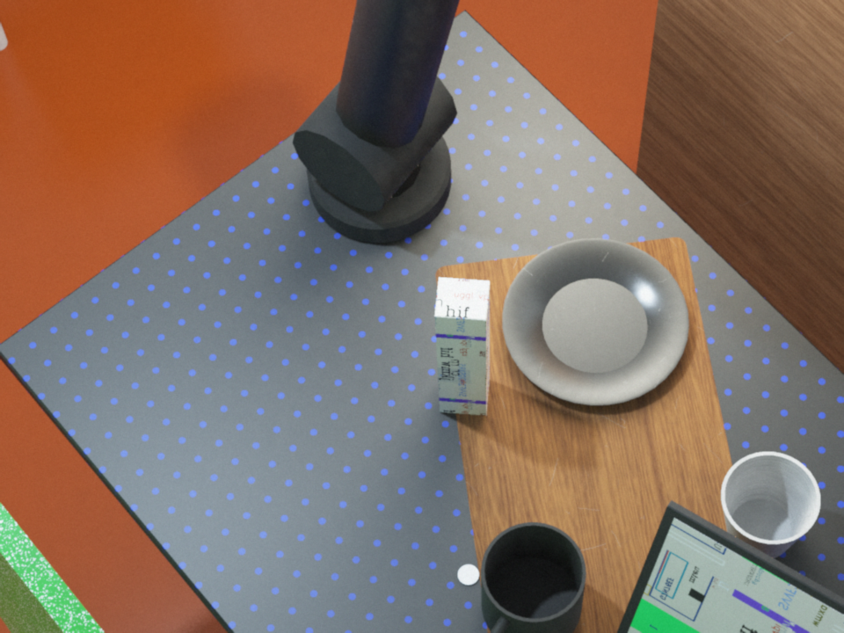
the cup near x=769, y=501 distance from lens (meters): 1.87
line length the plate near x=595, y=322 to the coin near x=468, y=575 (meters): 0.28
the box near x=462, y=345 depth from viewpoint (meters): 1.79
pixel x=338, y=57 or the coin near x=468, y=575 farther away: pixel x=338, y=57
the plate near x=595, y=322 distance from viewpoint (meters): 1.96
